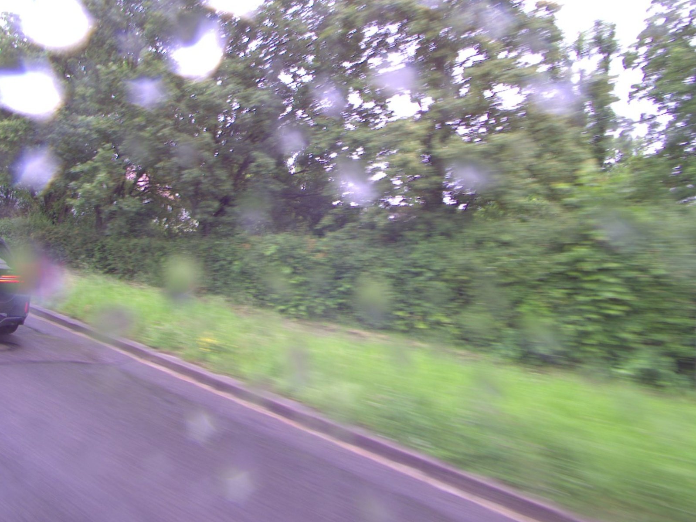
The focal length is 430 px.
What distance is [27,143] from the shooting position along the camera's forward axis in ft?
48.4

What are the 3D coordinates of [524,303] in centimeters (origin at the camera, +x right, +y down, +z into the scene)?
(348, 81, 866)

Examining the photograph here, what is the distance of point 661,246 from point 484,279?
297cm

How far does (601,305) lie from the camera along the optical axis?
308 inches

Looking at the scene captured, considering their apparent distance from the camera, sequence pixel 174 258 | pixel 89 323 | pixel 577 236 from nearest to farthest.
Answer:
pixel 89 323
pixel 577 236
pixel 174 258

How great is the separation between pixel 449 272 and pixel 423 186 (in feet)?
6.52

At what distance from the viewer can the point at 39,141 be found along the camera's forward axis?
15918mm

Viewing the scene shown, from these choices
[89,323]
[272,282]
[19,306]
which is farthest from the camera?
[272,282]

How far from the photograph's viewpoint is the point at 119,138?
43.1 feet

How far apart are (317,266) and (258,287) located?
2.01m

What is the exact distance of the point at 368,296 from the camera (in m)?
10.4

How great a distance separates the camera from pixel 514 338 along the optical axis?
338 inches

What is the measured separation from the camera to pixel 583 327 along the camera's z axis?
7.90 meters

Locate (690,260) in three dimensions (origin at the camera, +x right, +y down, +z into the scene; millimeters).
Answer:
(5689, 6, 7469)

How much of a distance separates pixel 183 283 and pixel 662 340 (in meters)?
12.2

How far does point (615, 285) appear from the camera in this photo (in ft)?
25.5

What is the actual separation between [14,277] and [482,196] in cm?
850

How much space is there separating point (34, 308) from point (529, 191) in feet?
30.5

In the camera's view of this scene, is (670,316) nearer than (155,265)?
Yes

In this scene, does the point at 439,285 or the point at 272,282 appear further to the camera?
the point at 272,282

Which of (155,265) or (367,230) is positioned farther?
(155,265)

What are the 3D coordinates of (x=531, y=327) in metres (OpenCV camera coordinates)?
(3.63, 1.27, 8.70)

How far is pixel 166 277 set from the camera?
1427cm
